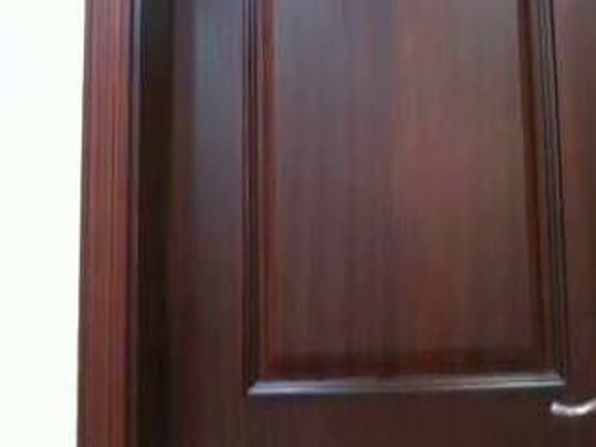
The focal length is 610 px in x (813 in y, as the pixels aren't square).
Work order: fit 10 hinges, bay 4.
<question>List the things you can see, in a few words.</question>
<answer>Dark wooden door, reddish-brown frame, silver handle, white wall.</answer>
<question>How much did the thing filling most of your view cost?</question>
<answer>Can't tell from the photo.</answer>
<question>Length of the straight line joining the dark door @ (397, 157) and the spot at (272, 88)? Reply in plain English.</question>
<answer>The distance is about 20.3 centimetres.</answer>
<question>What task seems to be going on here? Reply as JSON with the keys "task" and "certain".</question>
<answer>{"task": "possibly approaching or opening a door", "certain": false}</answer>
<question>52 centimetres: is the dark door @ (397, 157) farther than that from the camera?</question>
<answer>yes</answer>
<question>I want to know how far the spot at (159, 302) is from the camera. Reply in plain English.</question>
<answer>The camera is 86.9 centimetres from the spot at (159, 302).</answer>
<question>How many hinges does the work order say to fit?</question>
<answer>The work order says to fit 10 hinges.</answer>
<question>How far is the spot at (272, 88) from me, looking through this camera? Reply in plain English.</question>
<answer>Approximately 92.0 centimetres.</answer>
